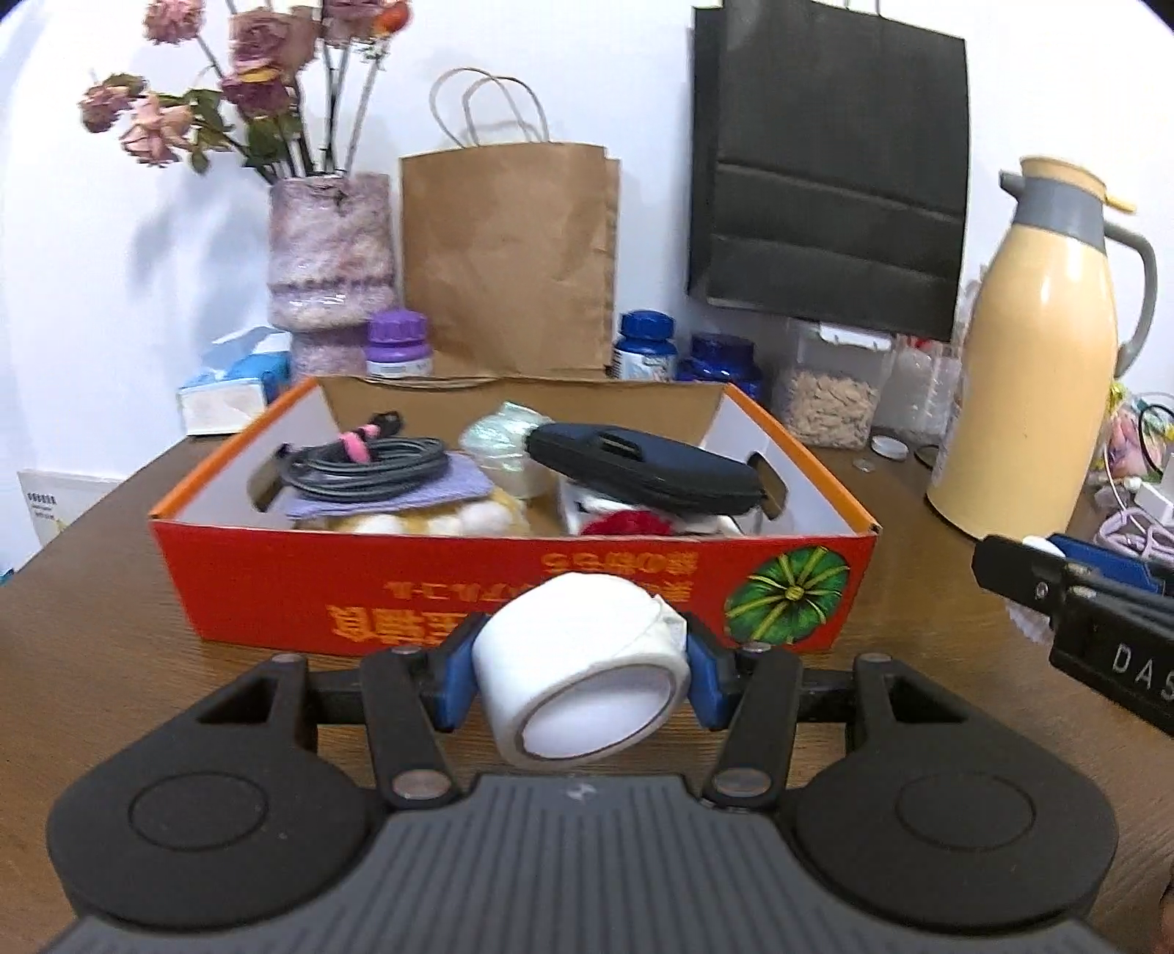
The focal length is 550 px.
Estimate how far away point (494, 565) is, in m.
0.204
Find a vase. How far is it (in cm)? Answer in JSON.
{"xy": [331, 250], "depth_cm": 41.9}
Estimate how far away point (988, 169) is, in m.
0.443
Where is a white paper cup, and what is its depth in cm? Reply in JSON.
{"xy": [580, 646], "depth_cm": 11.0}
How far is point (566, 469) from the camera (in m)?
0.289
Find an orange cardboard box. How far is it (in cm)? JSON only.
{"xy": [441, 595], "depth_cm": 21.0}
